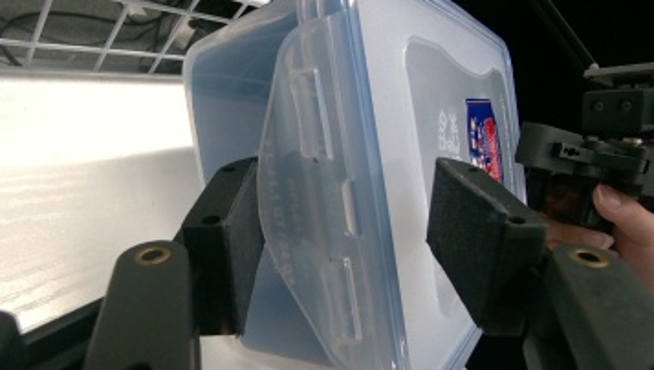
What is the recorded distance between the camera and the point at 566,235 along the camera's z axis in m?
0.28

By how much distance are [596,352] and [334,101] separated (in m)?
0.07

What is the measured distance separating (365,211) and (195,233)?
4.6 centimetres

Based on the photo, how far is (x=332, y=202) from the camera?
0.11m

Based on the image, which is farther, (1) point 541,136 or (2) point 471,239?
(1) point 541,136

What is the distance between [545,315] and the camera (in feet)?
0.23

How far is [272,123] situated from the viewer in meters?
0.11

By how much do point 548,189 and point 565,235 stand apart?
0.03 metres

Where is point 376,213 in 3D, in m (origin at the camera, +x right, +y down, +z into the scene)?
(0.013, 0.008, 0.106)

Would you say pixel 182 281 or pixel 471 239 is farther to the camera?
pixel 471 239

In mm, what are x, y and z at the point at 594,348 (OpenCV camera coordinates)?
(35, 22, 52)

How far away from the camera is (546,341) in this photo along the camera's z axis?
6.9cm

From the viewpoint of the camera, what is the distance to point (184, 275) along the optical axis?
6.7 cm

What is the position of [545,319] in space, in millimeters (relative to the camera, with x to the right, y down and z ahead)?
(38, 24, 69)

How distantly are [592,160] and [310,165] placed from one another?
201 millimetres

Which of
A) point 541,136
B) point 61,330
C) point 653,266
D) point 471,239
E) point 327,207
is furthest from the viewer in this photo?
point 653,266

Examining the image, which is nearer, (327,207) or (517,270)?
(517,270)

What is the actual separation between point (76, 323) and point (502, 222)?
0.257 feet

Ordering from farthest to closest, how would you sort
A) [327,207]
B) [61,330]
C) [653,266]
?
[653,266] → [327,207] → [61,330]

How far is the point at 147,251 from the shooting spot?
0.07 meters

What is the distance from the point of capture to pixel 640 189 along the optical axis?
0.24 metres

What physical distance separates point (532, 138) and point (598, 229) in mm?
97

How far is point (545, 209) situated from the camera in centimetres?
28.9
